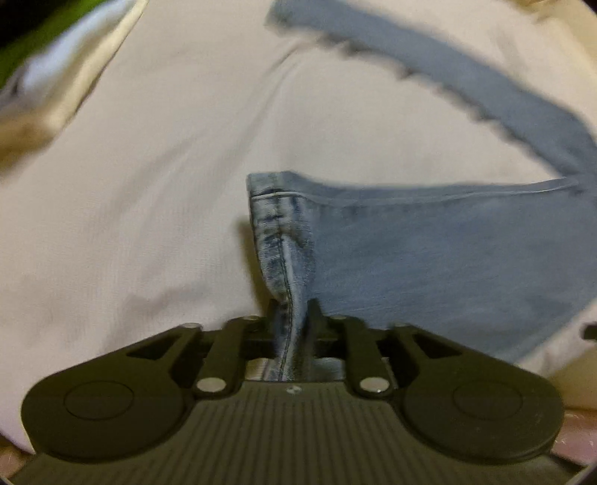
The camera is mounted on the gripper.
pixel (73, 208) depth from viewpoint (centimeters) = 17
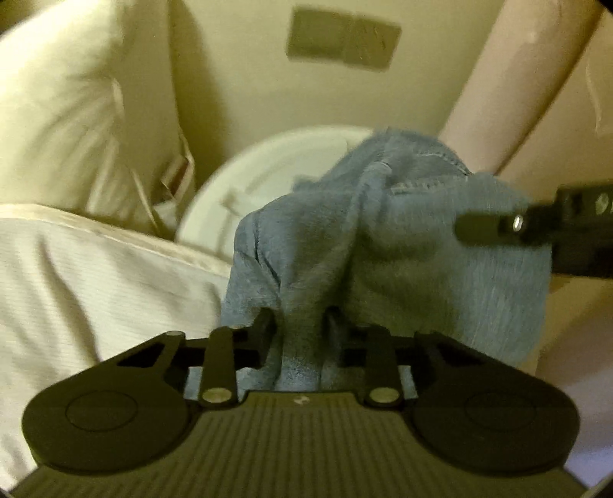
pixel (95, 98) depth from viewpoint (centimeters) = 18
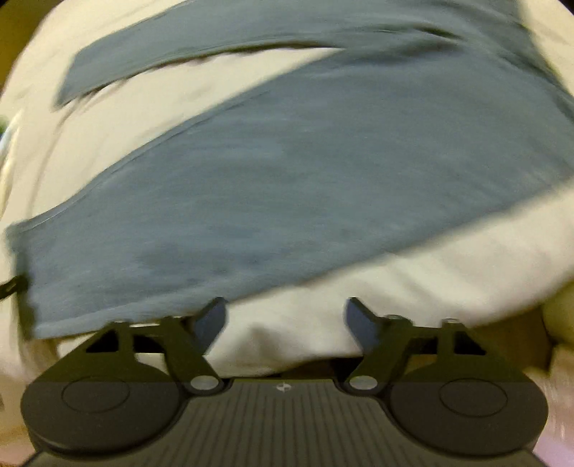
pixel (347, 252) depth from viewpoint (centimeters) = 21
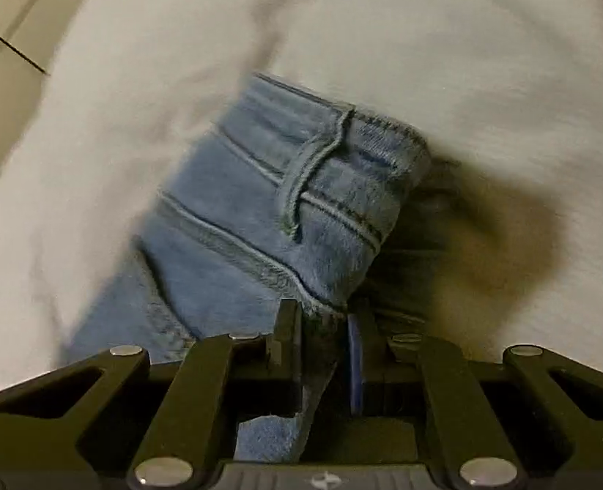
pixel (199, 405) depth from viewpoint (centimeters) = 7
